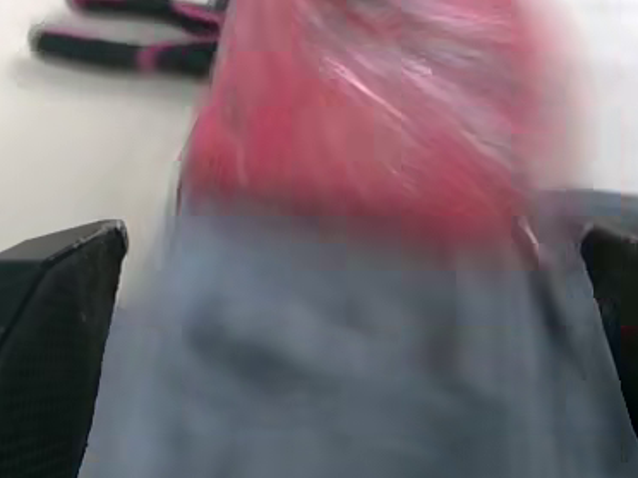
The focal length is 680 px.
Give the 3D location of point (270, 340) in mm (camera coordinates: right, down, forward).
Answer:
(-16, 32, 217)

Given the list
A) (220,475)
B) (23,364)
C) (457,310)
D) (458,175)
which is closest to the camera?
(23,364)

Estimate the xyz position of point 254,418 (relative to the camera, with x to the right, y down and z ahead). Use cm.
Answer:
(-1.9, 5.3, 20.4)

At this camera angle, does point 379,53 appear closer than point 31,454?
No

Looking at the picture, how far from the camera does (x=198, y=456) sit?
0.196 meters

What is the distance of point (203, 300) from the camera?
0.228 meters

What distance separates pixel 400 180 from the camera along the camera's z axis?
0.108 m

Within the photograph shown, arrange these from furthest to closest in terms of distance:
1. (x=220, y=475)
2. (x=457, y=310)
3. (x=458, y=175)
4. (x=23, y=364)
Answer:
(x=457, y=310) → (x=220, y=475) → (x=458, y=175) → (x=23, y=364)

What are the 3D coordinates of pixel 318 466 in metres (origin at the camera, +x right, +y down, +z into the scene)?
(0.000, 0.065, 0.198)

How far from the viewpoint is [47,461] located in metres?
0.073

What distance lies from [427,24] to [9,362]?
8.7cm

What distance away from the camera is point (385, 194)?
0.353 feet

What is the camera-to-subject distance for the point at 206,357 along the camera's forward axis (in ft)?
0.703

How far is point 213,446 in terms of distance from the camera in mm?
198

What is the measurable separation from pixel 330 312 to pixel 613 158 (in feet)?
0.499

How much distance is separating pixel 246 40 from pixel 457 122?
0.125 feet

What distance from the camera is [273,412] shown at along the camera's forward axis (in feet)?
0.675

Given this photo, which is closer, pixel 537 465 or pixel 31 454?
pixel 31 454

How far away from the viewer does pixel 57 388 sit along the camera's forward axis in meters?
0.075

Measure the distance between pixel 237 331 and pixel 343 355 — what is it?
35mm

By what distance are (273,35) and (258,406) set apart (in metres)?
0.127

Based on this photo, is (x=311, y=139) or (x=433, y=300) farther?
(x=433, y=300)
